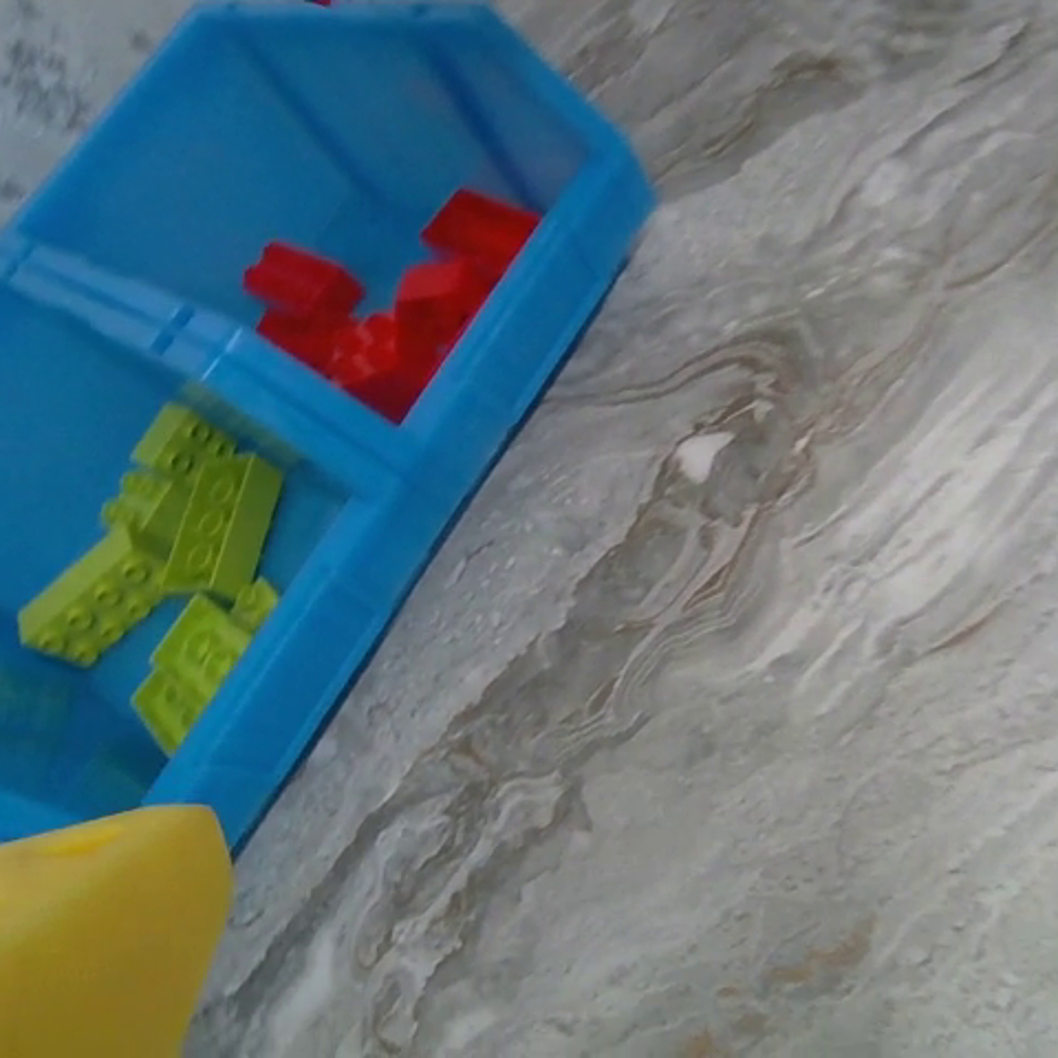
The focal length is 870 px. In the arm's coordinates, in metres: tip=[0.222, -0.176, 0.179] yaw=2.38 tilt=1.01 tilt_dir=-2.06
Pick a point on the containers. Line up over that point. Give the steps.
Containers: pixel (510, 331)
Where the gripper would land: (903, 948)
Offset right in the picture ≈ -0.101 m
Offset up in the picture ≈ 0.200 m
Picture right, in the arm's axes = (cos(yaw), sin(yaw)) = (cos(2.38), sin(2.38)) = (-0.724, 0.690)
Picture up, in the arm's axes = (-sin(yaw), cos(yaw)) = (-0.690, -0.724)
Move = offset right · picture right + offset up · picture up = -0.101 · (-0.724, 0.690) + 0.200 · (-0.690, -0.724) = (-0.065, -0.214) m
Target = tip + move = (0.222, -0.176) + (-0.065, -0.214) = (0.157, -0.390) m
Length of the move = √((-0.065)² + (-0.214)²) = 0.224 m
Lined up before moving (within 0.02 m)? 0.224 ≥ 0.02, so no
